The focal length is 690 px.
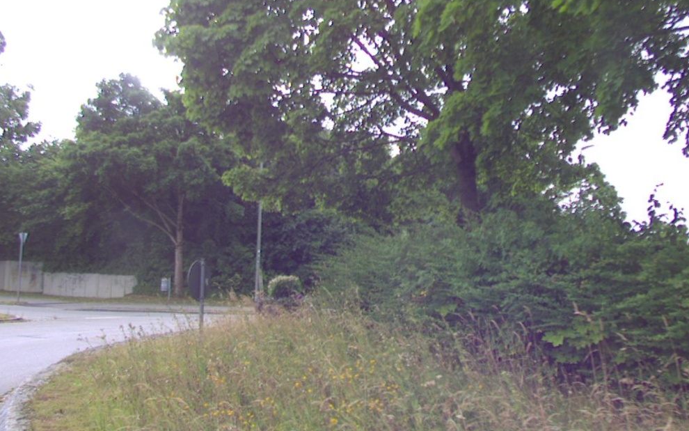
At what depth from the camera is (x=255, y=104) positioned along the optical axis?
8.97 m

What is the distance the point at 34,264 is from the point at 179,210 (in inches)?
310

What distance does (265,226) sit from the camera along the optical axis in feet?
106

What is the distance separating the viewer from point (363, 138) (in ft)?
50.5

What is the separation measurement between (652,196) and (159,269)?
90.4 ft

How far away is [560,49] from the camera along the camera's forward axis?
5.74 m

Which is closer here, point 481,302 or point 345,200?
point 481,302

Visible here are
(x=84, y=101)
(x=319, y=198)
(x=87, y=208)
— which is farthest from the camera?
(x=87, y=208)

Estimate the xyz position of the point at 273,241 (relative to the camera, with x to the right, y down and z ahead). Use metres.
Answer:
(-3.34, 1.18, 32.41)

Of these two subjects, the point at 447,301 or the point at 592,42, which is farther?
the point at 447,301

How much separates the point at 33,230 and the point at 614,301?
34.1 m

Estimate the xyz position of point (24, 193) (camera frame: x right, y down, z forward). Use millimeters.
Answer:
(-14729, -979, 31705)

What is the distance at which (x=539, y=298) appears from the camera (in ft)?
18.3

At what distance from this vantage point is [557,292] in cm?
551

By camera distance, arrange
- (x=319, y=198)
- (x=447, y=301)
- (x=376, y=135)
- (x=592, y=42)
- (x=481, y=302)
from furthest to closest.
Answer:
(x=319, y=198)
(x=376, y=135)
(x=447, y=301)
(x=481, y=302)
(x=592, y=42)

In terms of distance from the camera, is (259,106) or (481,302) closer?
(481,302)

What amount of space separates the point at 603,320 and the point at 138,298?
28753 mm

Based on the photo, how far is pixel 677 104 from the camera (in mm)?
8793

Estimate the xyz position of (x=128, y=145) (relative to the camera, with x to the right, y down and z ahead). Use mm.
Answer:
(-8490, -2638, 27150)

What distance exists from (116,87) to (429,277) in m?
25.1

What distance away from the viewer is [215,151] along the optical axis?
92.8 ft

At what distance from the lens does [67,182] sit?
30770 millimetres

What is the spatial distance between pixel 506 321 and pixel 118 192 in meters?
27.0
